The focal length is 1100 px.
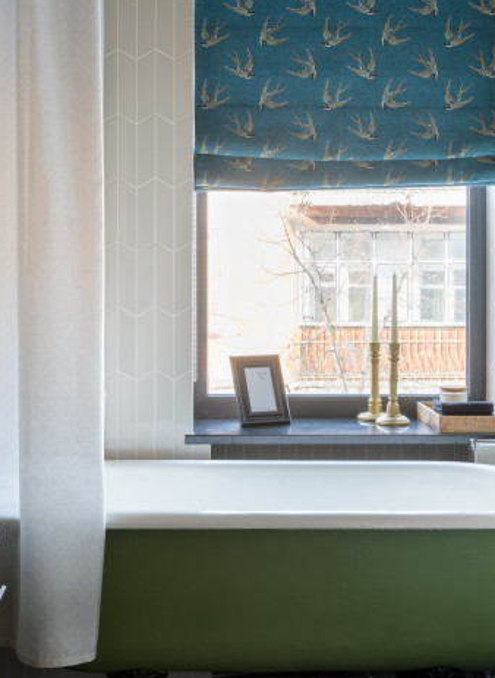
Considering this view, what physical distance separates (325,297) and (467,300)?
49 centimetres

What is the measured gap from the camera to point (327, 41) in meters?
3.65

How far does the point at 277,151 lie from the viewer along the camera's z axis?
3645 millimetres

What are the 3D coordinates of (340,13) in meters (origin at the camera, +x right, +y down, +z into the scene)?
(0.31, -1.08, 3.65)

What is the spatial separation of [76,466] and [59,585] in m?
0.31

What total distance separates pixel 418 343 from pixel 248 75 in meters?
1.11

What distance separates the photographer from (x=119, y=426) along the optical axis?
3.63m

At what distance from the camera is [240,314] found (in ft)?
12.7

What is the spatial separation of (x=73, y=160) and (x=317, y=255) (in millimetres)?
1269

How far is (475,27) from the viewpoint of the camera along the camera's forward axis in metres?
3.69

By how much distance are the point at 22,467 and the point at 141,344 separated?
33.0 inches

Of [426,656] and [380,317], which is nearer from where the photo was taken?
[426,656]

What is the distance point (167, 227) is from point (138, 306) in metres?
0.28

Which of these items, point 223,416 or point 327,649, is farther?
point 223,416

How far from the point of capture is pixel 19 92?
9.15 ft

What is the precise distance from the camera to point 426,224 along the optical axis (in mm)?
3920

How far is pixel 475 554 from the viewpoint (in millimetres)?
3011

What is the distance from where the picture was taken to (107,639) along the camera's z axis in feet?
9.79

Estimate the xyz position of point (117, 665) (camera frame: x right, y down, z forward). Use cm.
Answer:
(-35, 87, 300)

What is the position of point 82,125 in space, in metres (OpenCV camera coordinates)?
(-0.43, -0.56, 2.85)
